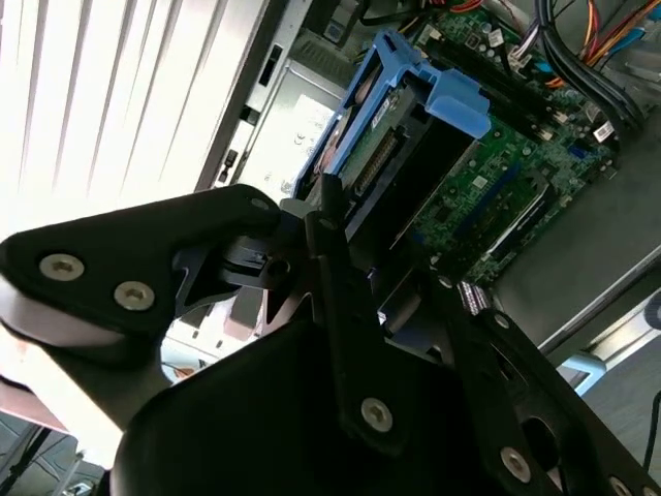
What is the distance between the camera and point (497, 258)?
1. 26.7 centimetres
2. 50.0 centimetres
2.
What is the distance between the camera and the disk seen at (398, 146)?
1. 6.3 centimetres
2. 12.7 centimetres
2.
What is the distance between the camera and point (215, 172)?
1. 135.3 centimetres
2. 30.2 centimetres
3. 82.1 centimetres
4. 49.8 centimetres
2.
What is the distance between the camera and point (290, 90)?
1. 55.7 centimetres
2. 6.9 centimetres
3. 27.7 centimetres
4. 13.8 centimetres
3.
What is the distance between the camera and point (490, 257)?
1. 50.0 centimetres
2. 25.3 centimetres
1.
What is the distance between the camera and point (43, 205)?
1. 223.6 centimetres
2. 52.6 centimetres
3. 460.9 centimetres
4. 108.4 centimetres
2.
